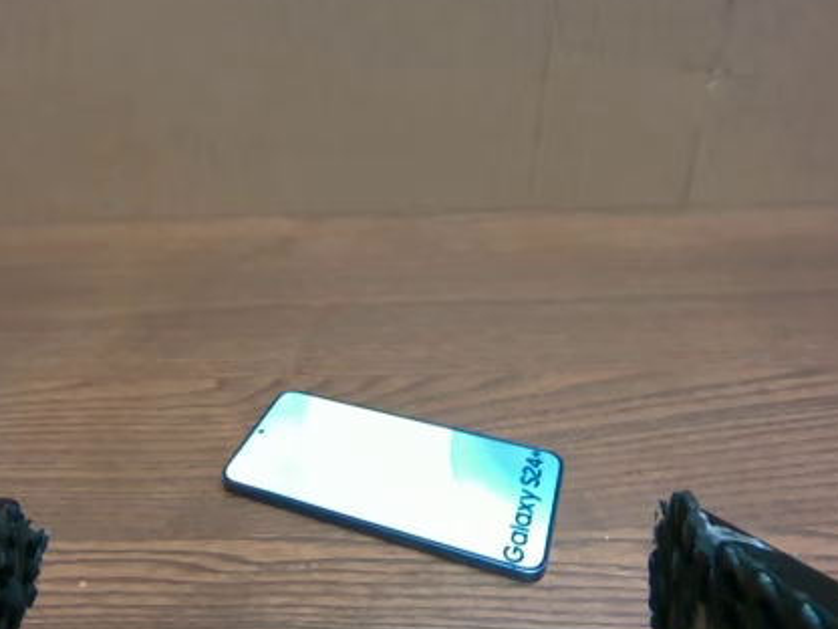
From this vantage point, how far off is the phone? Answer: 314 mm, roughly.
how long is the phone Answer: Somewhere around 158 mm.
